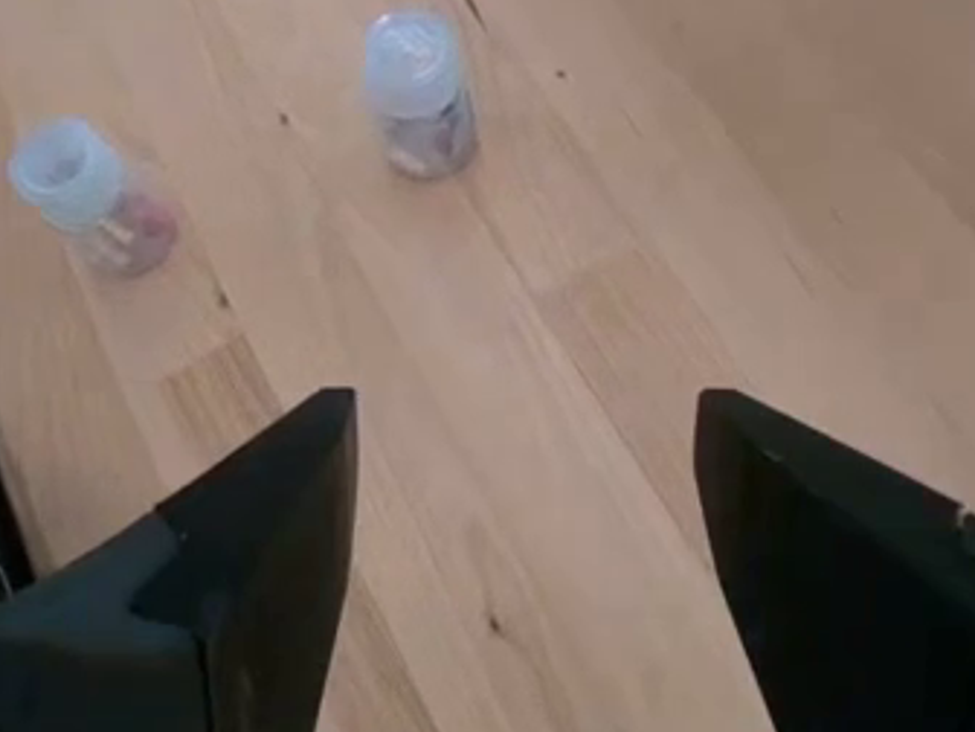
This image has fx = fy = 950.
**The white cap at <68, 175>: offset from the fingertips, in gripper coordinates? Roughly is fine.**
Left by 14 cm, down by 2 cm and forward by 20 cm

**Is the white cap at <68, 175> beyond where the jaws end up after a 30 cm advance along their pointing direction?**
No

